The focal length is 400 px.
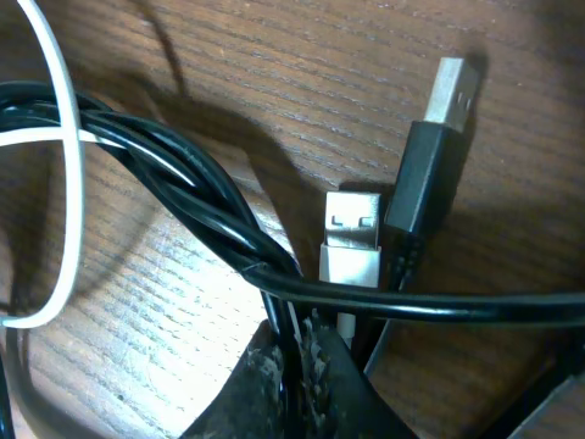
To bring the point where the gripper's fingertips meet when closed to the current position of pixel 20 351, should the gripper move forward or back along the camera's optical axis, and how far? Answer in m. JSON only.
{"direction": "forward", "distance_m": 0.026}

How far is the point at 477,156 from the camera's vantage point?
3.30 inches

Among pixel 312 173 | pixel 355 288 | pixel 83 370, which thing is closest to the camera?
pixel 355 288

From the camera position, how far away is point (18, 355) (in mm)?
121

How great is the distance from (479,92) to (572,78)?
17 millimetres

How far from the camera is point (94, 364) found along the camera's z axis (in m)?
0.114

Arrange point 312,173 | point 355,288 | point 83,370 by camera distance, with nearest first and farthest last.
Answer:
point 355,288 < point 312,173 < point 83,370

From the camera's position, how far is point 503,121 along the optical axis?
0.082 meters

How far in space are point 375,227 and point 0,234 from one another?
11.3 cm

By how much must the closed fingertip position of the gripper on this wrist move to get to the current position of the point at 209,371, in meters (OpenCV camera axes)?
(-0.023, 0.005, 0.009)

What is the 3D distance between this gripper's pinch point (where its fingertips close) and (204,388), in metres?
0.028

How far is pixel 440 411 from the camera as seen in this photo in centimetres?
8.9

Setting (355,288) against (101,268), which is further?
(101,268)

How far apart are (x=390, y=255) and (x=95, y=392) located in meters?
0.093

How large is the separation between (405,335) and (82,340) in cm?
9.0

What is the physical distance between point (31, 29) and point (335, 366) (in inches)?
4.84

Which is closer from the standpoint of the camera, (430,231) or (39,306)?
(430,231)

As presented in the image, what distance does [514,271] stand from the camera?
0.272 feet

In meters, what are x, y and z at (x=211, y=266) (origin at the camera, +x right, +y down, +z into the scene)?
(-0.021, 0.012, 0.102)

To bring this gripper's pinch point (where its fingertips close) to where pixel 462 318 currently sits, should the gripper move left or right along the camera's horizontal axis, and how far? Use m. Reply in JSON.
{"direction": "right", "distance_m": 0.028}

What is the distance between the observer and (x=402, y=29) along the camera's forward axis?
3.40 inches

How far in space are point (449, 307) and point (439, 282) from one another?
2.0cm

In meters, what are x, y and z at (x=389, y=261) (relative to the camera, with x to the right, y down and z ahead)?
(0.021, 0.009, 0.087)

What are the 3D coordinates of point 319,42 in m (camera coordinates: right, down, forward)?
(0.006, -0.041, 0.091)

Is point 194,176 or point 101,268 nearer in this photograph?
point 194,176

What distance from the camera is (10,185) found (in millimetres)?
118

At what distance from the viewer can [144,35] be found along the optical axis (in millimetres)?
103
